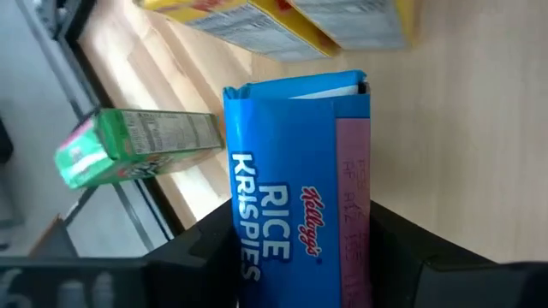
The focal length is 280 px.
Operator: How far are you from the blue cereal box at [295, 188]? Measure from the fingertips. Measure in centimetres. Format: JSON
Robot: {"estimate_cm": 4.2}
